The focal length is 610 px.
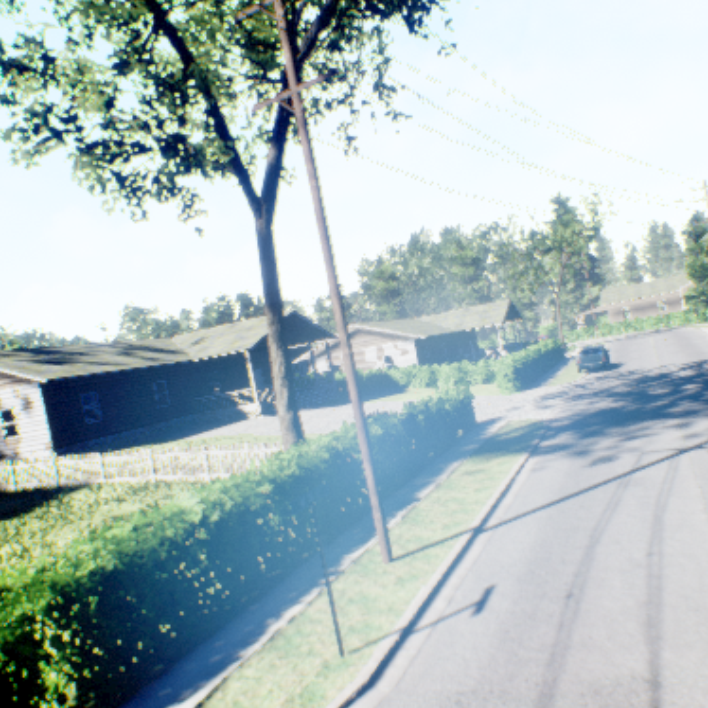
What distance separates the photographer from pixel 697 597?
299 inches

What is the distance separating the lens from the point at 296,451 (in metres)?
15.0

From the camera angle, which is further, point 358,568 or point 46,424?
point 46,424

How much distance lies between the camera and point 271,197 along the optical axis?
1800 cm

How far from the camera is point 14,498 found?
75.7 ft

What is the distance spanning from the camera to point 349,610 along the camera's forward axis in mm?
9587

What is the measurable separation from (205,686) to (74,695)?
7.42 feet

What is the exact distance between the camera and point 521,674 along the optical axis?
22.6ft

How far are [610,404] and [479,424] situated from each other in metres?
5.55

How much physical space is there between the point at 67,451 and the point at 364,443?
25465mm

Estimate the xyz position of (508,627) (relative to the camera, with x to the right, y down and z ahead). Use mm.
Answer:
(2146, 3771, 8062)

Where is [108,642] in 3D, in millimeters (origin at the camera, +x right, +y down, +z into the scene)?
(-3245, 3907, 8511)

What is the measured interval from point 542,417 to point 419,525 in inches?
518

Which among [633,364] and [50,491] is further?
[633,364]

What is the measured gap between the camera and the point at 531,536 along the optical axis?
11284 mm

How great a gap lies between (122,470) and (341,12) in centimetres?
1926

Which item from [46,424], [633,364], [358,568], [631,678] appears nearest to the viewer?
[631,678]

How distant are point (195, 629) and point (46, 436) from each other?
25.1 meters

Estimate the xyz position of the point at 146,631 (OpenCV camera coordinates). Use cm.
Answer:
(-294, 403, 909)

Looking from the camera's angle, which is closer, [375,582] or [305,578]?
[375,582]

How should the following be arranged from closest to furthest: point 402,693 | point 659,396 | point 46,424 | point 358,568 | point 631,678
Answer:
point 631,678 → point 402,693 → point 358,568 → point 659,396 → point 46,424

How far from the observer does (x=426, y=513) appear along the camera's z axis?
45.8ft

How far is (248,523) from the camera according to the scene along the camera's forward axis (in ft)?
37.1
